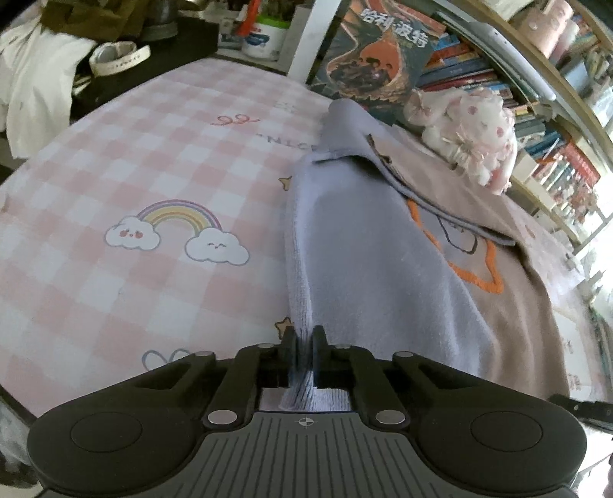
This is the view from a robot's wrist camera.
**Question:** How far is the large book near (382, 58) to the pink checked table cover near (115, 172)?
**Answer:** about 44.2 cm

**Question:** Find the distance between the knit sweater near (382, 268) and the camera.
**Answer:** about 20.3 cm

**Question:** In this picture, how far from the camera is the large book near (382, 58)?
**Answer:** about 38.5 cm

**Question:** Estimate the distance from the camera to the pink checked table cover near (115, 172).
**Answer:** about 19.5 cm

**Question:** Estimate the camera's range to pixel (428, 58).
**Answer:** about 36.2 cm

